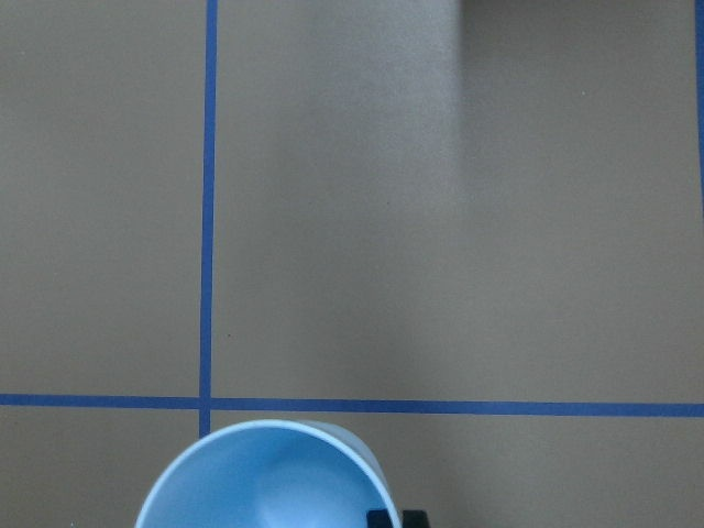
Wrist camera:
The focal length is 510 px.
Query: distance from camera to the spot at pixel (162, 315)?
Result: 43.8 cm
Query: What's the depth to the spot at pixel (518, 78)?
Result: 41.1 cm
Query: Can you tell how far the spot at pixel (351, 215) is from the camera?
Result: 42.2 cm
